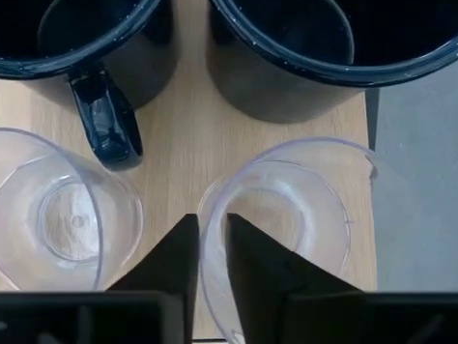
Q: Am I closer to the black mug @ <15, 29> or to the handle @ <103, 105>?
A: closer: the handle
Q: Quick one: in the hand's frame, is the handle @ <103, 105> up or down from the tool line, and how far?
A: 3.8 cm up
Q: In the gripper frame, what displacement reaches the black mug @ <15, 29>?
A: 10.1 cm to the left / 6.9 cm up / 8.4 cm forward
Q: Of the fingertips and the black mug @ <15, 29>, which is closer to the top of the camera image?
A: the black mug @ <15, 29>
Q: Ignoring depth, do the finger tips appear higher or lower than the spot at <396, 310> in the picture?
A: higher
